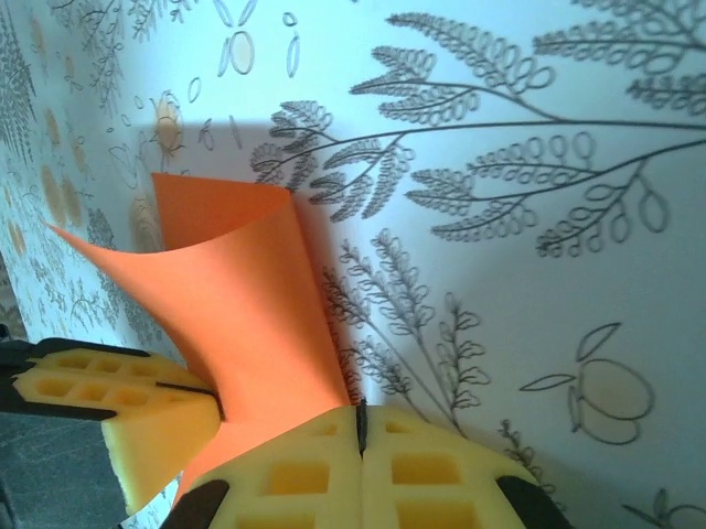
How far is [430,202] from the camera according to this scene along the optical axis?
0.241 feet

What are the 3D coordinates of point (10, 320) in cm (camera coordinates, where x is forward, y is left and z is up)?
(59.4, 48.2, -7.8)

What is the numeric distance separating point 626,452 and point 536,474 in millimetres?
16

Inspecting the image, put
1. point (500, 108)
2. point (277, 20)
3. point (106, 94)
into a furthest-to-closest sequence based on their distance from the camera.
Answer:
1. point (106, 94)
2. point (277, 20)
3. point (500, 108)

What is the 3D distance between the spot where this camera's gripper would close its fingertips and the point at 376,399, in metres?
0.007

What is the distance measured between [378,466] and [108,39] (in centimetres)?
16.3

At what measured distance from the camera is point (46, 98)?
0.717ft

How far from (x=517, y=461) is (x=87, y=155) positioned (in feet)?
0.691

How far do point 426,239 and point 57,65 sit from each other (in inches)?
8.12

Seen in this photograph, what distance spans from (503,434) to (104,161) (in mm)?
186

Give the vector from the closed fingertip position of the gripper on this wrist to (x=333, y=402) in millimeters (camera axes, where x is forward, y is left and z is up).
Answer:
(7, 6, 3)

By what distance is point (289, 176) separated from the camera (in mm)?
98

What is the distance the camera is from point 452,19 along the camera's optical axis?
2.46 inches

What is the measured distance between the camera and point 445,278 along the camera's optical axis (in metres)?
0.075

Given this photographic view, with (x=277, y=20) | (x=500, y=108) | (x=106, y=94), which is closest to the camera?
(x=500, y=108)

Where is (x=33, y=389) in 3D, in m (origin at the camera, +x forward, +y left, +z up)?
(0.134, 0.102, -0.040)

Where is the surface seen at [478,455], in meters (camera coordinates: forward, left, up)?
(0.068, -0.019, -0.031)

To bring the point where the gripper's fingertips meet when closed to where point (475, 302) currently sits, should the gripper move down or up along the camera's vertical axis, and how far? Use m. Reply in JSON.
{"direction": "up", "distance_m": 0.029}

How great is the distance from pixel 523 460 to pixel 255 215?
81 mm

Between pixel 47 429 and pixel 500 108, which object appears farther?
pixel 47 429

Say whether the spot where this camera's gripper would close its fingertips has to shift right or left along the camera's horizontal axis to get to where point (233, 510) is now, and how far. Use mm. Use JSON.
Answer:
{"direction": "left", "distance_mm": 17}

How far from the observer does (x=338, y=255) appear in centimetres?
9.3

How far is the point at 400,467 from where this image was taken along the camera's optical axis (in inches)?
2.78

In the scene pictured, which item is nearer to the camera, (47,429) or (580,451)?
(580,451)

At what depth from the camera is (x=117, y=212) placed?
187 millimetres

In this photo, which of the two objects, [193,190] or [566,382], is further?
[193,190]

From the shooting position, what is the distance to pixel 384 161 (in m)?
0.078
